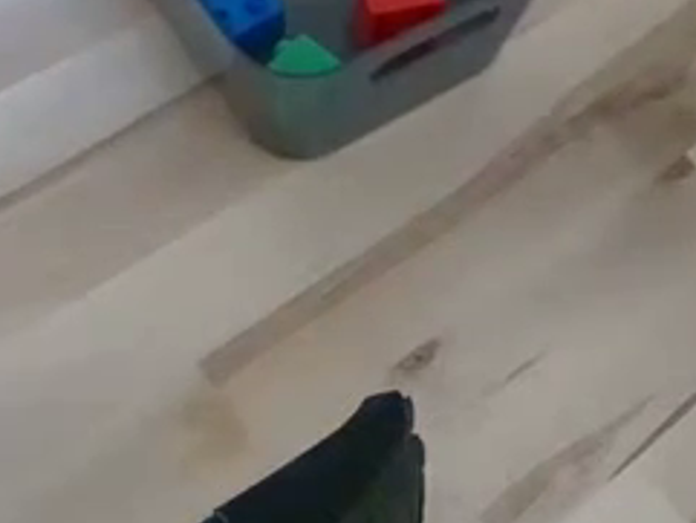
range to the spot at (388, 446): 0.091 metres
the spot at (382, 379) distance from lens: 0.365 metres
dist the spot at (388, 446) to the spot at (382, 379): 0.276 metres
